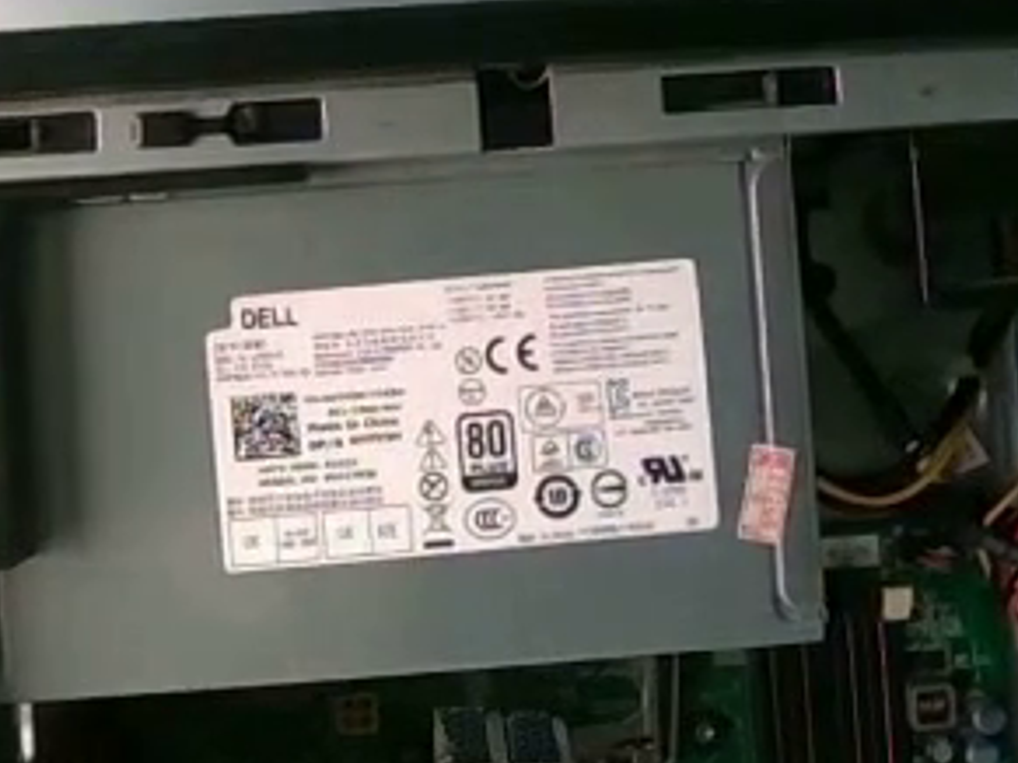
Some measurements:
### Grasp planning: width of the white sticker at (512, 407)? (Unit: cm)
4.2cm

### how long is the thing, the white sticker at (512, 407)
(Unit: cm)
7.7cm

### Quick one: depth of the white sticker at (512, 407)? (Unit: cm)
21.6cm

